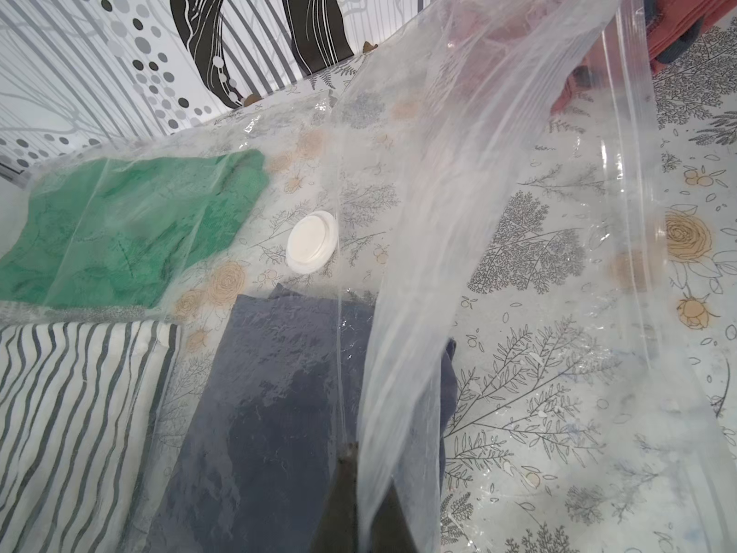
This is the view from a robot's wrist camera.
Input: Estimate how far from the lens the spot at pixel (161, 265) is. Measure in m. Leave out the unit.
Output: 0.292
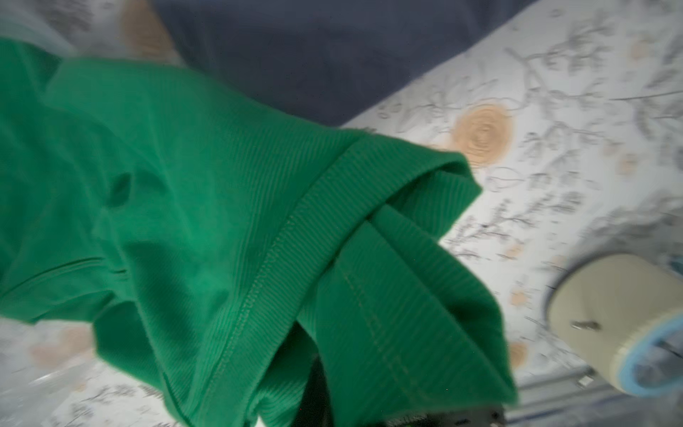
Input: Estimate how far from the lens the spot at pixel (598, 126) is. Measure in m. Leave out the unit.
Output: 0.160
